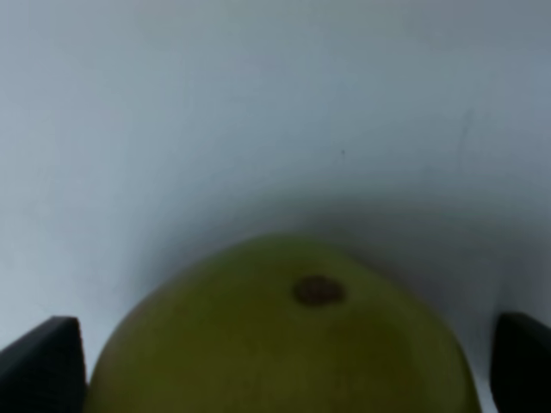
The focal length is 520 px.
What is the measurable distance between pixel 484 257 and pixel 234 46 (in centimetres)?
7.8

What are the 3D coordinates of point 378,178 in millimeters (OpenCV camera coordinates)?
(24, -7, 126)

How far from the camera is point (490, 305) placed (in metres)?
0.128

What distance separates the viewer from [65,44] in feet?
0.424

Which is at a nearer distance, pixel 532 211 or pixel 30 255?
pixel 532 211

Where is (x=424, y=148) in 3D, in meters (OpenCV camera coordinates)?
(0.034, -0.014, 0.122)

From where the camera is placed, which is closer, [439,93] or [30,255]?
[439,93]

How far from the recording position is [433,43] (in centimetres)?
11.7

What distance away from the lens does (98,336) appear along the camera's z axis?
146mm

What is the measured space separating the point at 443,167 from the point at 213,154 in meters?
0.055

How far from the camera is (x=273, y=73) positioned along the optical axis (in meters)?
0.124

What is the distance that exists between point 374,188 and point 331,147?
15mm

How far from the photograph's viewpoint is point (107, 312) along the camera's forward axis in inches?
5.67

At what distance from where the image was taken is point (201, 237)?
13.5cm

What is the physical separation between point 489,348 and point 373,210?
0.148 ft

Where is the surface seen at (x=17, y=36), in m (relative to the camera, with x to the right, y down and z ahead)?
(-0.064, -0.042, 0.131)

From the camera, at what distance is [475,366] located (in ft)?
0.434

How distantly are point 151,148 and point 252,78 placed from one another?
31 mm

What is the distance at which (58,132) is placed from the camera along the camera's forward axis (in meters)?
0.135
